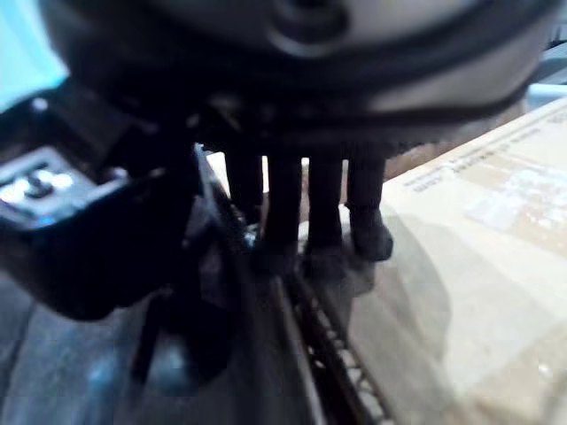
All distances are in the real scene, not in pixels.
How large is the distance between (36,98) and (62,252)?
1.69 inches

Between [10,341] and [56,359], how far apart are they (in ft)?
0.08

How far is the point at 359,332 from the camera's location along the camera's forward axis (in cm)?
7.7

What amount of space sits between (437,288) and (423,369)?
26 millimetres

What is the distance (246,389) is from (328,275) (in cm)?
4.2

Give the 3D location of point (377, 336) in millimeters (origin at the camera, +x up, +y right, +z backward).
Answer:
(-33, 25, -75)

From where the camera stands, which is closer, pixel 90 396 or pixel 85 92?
pixel 85 92

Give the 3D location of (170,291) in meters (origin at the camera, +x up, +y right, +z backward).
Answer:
(-0.025, -0.040, -0.090)

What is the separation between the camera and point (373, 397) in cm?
6.5

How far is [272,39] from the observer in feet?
0.15

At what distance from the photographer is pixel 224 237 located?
0.09 m

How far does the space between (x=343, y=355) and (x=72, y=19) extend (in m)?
0.09

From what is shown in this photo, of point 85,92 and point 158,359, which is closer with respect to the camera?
point 85,92

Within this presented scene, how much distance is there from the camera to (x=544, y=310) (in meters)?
0.07

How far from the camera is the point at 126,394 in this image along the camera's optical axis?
0.242ft

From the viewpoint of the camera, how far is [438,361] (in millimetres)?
68

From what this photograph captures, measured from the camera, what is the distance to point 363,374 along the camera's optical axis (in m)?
0.07

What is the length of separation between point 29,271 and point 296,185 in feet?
0.25

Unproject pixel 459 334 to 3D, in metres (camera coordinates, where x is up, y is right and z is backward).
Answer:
(-0.031, 0.046, -0.072)

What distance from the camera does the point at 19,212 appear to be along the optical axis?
0.191ft
